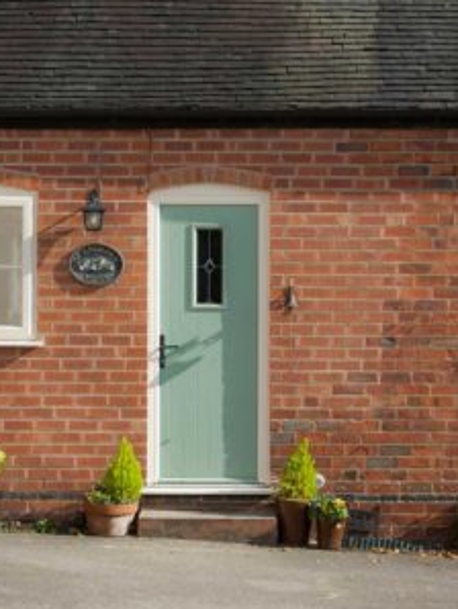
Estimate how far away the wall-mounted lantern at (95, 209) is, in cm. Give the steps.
Edge pixels: (95, 187), (94, 231)
Actual size: about 36.6 cm
Apparent size = sqrt((95 - 94)^2 + (231 - 187)^2) = 44 px
Focal length: about 1300 px
Depth = focal length * actual size / apparent size = 1300 * 36.6 / 44 = 1081.4 cm
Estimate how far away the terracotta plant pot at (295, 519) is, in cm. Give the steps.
Edge pixels: (294, 499), (294, 547)
Actual size: about 37.8 cm
Apparent size = 547 - 499 = 48 px
Depth = focal length * actual size / apparent size = 1300 * 37.8 / 48 = 1023.7 cm
